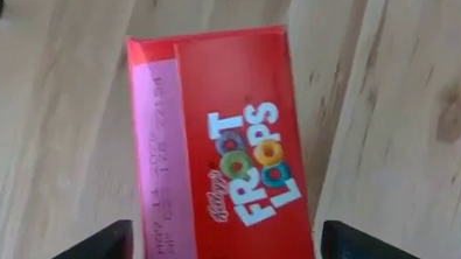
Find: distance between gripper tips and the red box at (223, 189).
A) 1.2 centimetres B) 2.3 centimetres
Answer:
B)
